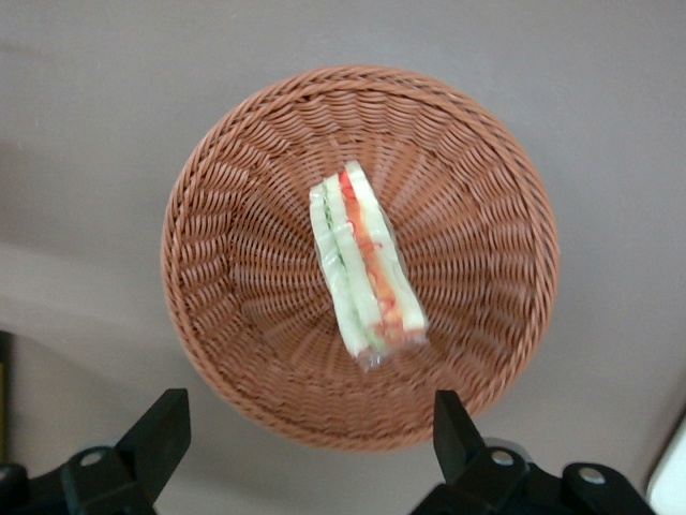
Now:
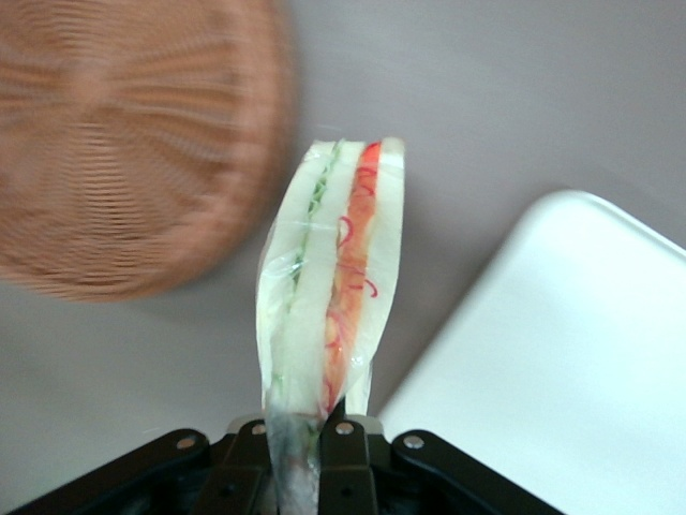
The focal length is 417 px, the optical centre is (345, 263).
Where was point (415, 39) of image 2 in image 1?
[632, 163]
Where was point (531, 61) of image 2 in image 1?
out of view
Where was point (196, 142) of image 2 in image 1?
[455, 288]
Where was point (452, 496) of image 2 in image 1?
on the gripper
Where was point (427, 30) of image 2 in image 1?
[641, 154]
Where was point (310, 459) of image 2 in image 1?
moved
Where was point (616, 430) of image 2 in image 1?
out of view
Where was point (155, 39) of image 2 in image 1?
[410, 214]
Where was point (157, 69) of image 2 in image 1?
[413, 237]
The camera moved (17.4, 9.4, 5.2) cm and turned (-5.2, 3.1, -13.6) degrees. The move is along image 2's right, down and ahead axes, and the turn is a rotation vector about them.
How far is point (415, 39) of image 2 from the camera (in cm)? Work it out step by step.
Same point in image 1: (632, 163)
Lens distortion: small
Corrected for the turn = (632, 163) rotated by (5.2, -3.1, 13.6) degrees = (624, 194)
Disparity in x = 624 − 415 = 209 px
Pixels from centre = 624 − 345 = 279 px
Depth = (focal length × move right − pixels from centre × move ahead) / disparity = (417 × 17.4 − 279 × 5.2) / 209 = (7255.8 − 1450.8) / 209 = 5805 / 209 = 27.8 cm
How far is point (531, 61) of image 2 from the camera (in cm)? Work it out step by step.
Same point in image 1: out of view, so can't triangulate
Depth ≈ 27.1 cm
